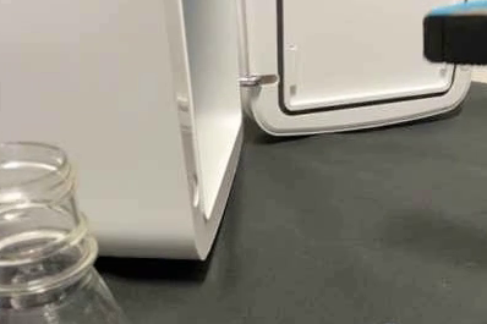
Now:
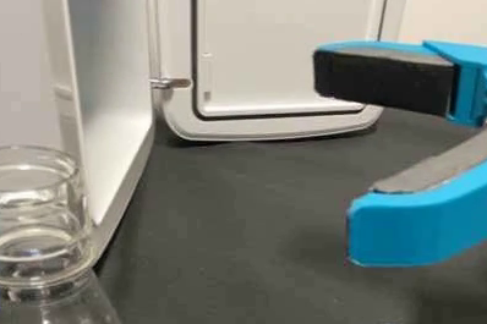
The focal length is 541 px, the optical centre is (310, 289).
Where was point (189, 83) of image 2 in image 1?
[275, 79]
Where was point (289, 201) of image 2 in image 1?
[382, 188]
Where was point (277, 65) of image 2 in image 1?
[360, 52]
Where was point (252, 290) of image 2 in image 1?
[358, 277]
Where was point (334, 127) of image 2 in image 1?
[419, 112]
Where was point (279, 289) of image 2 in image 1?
[385, 275]
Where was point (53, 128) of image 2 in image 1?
[172, 123]
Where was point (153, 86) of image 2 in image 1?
[242, 84]
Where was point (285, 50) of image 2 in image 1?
[369, 37]
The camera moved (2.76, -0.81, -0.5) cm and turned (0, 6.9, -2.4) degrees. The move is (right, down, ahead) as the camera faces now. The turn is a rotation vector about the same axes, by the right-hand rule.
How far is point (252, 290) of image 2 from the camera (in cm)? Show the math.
Match in image 1: (358, 277)
Lens distortion: small
Without the rotation = (358, 277) rotated by (0, -6.9, 2.4) degrees = (293, 278)
Shift in x = 293 - 252 = 41 px
Pixels from centre = 293 - 310 = -17 px
Depth = (focal length * move right - pixels from centre * move ahead) / shift = (541 * 2.76 - (-17) * (-0.5)) / 41 = (1493.16 - 8.5) / 41 = 1484.66 / 41 = 36.2 cm
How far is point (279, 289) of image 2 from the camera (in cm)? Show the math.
Match in image 1: (385, 275)
Lens distortion: small
Without the rotation = (385, 275) rotated by (0, -6.9, 2.4) degrees = (320, 277)
Shift in x = 320 - 279 = 41 px
Pixels from centre = 320 - 310 = 10 px
Depth = (focal length * move right - pixels from centre * move ahead) / shift = (541 * 2.76 - 10 * (-0.5)) / 41 = (1493.16 - (-5)) / 41 = 1498.16 / 41 = 36.5 cm
